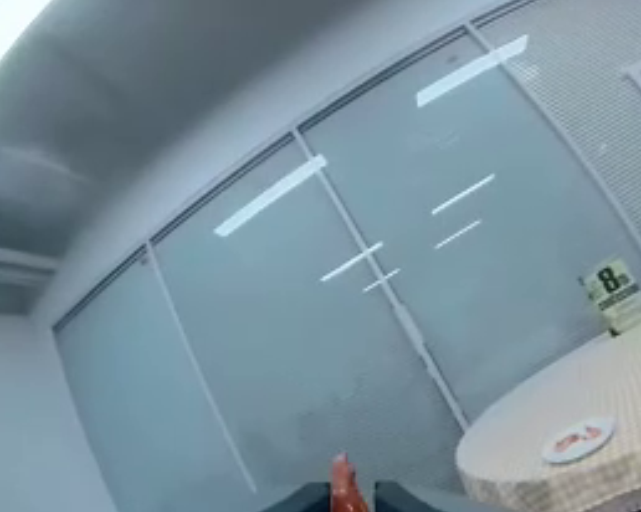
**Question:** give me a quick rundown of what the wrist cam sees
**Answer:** The view is tilted, with big frosted glass panels reflecting ceiling lights across most of the frame. At lower right there's a round table with a checked cloth, holding a white plate with reddish pieces on it and a small sign with an 8. Dark gripper fingers with a reddish-orange object between them show at the bottom edge.

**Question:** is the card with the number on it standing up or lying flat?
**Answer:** standing up

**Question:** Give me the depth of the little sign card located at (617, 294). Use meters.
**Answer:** 1.04

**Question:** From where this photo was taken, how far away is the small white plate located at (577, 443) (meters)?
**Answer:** 0.55

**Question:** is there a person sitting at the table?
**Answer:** no, nobody in view

